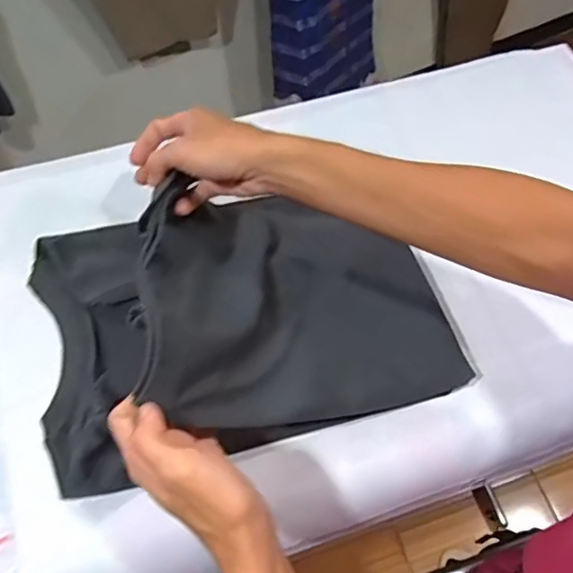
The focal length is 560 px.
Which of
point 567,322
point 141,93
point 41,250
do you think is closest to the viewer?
point 567,322

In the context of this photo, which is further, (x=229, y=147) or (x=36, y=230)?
(x=36, y=230)

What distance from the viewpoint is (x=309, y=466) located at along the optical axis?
46.3 centimetres

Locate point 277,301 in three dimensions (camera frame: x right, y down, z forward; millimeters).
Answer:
(-8, 14, 504)

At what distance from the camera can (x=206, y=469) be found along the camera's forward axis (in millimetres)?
345

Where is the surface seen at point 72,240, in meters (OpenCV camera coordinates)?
(-0.220, -0.047, 0.592)

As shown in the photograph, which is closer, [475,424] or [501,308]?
[475,424]

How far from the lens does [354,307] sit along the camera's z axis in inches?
20.10

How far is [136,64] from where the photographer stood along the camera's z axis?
1.64 metres

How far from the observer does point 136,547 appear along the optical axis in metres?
0.45

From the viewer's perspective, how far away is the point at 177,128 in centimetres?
50.0

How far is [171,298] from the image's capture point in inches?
16.60

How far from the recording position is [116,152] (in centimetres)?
64.3

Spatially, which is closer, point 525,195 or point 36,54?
point 525,195

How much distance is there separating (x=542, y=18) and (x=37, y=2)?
5.835 feet

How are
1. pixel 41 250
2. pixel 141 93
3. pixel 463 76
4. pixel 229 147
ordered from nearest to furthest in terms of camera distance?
1. pixel 229 147
2. pixel 41 250
3. pixel 463 76
4. pixel 141 93

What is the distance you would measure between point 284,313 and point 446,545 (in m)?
1.10

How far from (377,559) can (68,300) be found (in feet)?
3.56

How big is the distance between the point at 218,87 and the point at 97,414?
1.48m

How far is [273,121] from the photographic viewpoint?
2.214 feet

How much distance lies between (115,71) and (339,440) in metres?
1.47

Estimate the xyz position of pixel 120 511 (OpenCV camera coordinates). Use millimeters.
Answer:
(-136, 185, 463)

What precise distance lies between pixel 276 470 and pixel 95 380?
187 millimetres
